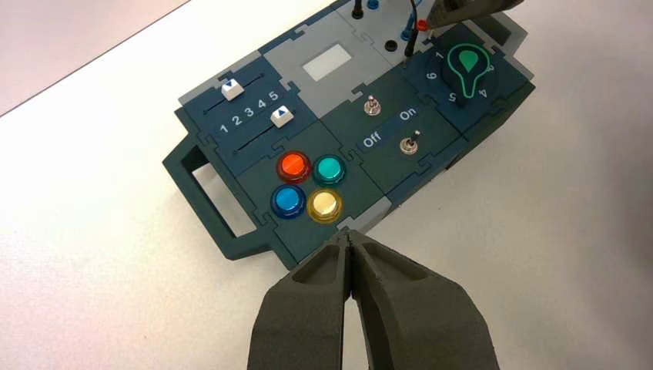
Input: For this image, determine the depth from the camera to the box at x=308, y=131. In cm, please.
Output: Close to 32.4 cm.
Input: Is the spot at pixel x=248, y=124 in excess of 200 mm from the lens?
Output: yes
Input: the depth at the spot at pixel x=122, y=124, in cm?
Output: It's roughly 42.6 cm from the lens.
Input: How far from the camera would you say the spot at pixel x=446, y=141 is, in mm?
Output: Roughly 320 mm.
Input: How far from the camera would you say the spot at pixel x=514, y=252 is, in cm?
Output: Depth: 37.2 cm.
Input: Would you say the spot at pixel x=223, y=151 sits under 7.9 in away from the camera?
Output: no
